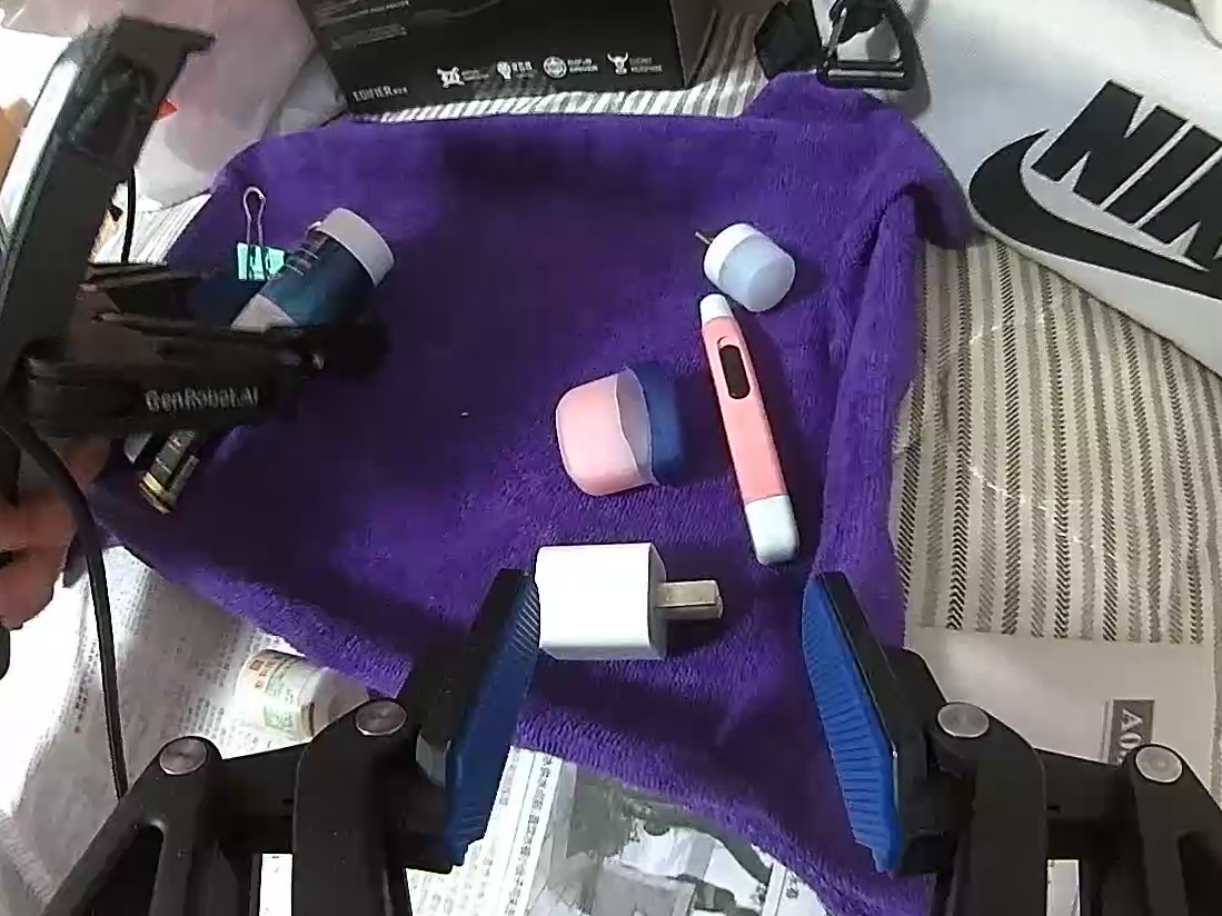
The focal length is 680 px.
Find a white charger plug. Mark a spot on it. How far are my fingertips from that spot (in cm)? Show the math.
Where the fingertips would meet: at (677, 601), depth: about 12.9 cm
White charger plug: at (600, 599), depth: about 15.6 cm
Ahead = object depth - fingertip depth = 15.6 - 12.9 = 2.7 cm
Right of the fingertips: about -1.8 cm
Down from the fingertips: about 0.7 cm
Distance = sqrt(ahead^2 + right^2 + down^2) = sqrt(2.7^2 + (-1.8)^2 + 0.7^2) = 3.3 cm
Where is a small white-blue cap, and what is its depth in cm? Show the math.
Pixel: (748, 268)
Edge pixels: (710, 243), (788, 293)
Size in the image = sqrt((788 - 710)^2 + (293 - 243)^2) = 93 px
Actual size: about 3.0 cm
Distance from the camera = focal length * actual size / size in the image = 680 * 3.0 / 93 = 21.9 cm
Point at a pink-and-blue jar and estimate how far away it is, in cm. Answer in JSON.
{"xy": [617, 427], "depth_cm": 18.9}
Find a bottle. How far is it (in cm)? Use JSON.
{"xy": [323, 268], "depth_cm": 23.4}
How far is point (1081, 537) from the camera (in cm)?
17.3
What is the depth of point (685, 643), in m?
0.173
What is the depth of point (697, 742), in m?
0.158
